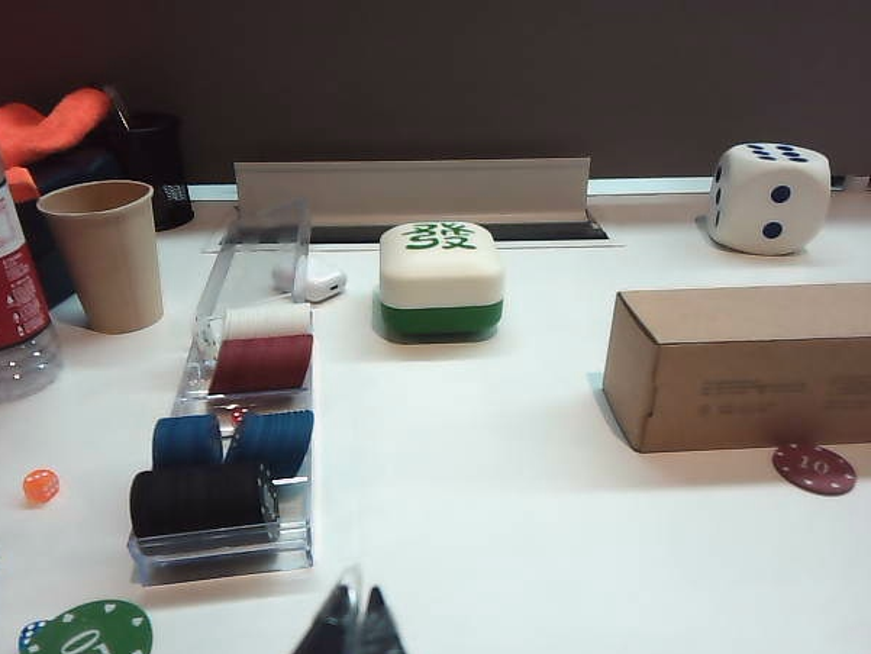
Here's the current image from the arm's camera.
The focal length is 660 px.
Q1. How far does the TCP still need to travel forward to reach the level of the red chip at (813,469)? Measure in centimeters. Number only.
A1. 20.5

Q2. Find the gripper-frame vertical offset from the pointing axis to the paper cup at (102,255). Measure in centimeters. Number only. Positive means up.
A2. -8.0

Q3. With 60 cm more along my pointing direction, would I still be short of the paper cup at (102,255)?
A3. Nope

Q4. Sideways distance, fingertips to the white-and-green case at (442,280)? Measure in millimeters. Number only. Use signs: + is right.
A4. 21

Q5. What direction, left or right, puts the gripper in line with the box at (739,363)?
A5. right

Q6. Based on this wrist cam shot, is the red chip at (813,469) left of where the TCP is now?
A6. Nope

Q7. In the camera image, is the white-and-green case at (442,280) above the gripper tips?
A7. Yep

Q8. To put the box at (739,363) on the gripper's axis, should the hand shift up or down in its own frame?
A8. down

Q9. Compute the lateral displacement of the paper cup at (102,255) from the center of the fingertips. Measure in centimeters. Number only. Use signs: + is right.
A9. -20.7

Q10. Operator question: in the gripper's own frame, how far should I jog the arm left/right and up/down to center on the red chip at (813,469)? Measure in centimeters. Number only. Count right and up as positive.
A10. (21.0, -13.9)

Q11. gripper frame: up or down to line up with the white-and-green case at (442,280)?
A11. down

